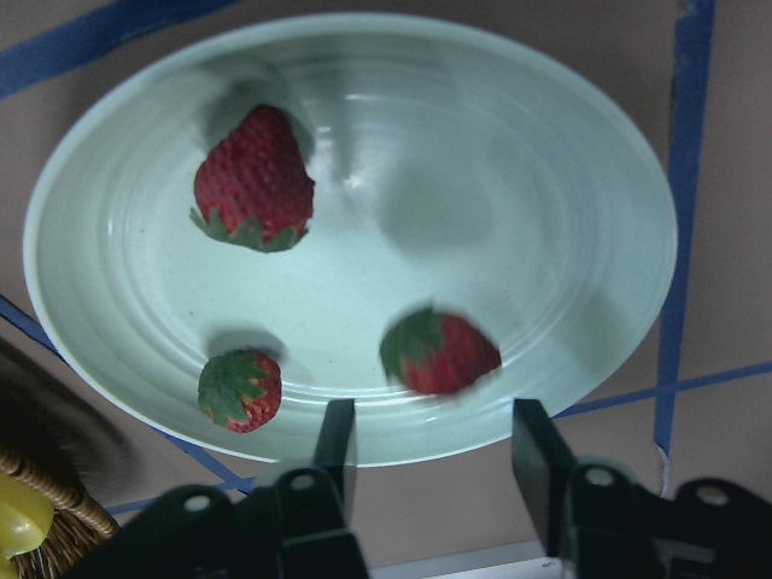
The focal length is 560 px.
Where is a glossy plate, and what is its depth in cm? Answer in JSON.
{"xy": [579, 157], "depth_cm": 15.4}
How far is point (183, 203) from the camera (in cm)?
16.2
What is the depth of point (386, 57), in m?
0.13
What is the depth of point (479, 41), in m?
0.12
